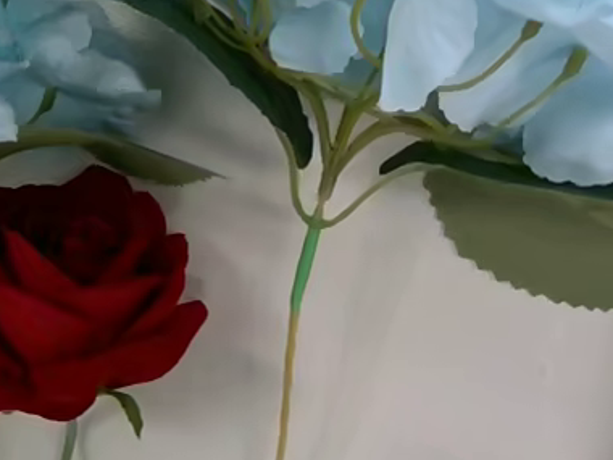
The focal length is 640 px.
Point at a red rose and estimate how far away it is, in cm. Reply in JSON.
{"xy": [50, 302], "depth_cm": 19.5}
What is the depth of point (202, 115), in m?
0.236
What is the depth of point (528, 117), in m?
0.157
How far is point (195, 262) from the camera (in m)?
0.250
